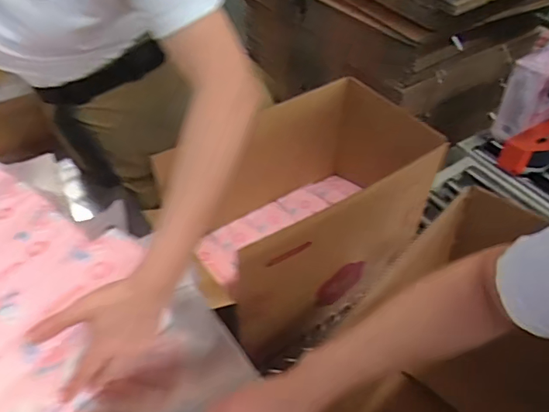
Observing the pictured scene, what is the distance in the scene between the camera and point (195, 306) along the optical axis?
2.258 ft

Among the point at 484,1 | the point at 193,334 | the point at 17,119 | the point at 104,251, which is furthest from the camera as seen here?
the point at 484,1

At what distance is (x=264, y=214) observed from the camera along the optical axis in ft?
3.444

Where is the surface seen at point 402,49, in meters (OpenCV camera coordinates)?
(0.385, -0.469, 1.418)

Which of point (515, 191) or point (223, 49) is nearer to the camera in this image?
point (223, 49)

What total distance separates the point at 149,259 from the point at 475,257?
1.060 ft

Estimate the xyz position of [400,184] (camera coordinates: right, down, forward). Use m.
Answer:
(0.221, -0.037, 0.828)

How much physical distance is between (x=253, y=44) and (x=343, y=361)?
6.785 feet

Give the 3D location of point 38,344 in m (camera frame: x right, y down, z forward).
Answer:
(-0.237, 0.139, 0.474)

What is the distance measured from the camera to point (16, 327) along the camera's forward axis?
49.3cm

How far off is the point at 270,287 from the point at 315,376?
34.0cm

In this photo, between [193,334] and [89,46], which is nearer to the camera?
[89,46]

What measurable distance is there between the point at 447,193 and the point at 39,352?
1174mm

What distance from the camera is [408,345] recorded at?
43.7cm

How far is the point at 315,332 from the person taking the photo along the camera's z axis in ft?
3.326

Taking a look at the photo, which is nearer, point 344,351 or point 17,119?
point 344,351

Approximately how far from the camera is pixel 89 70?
2.188 feet

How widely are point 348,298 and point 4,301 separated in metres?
0.693

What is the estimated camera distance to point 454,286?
17.09 inches

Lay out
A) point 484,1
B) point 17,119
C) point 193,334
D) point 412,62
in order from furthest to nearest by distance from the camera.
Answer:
point 412,62 → point 484,1 → point 17,119 → point 193,334

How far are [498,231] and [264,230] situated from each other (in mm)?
458

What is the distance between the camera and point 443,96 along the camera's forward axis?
5.419ft

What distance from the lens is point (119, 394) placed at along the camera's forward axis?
606mm
